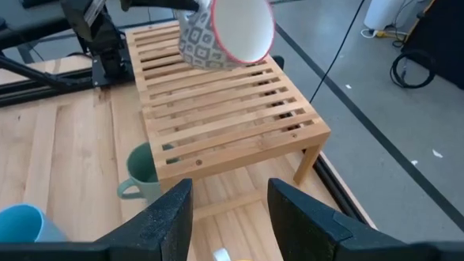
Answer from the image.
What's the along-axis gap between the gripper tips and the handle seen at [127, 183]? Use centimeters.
The handle seen at [127, 183]: 27.7 cm.
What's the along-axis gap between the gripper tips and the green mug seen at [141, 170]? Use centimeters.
The green mug seen at [141, 170]: 31.6 cm.
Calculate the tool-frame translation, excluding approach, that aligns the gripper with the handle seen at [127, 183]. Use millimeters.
It's 146 mm left and 154 mm down in the gripper's frame.
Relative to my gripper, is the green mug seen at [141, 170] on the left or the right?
Hmm, left.
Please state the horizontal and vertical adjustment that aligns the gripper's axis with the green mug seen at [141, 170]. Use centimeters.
Shift 13.2 cm left and 15.0 cm down.
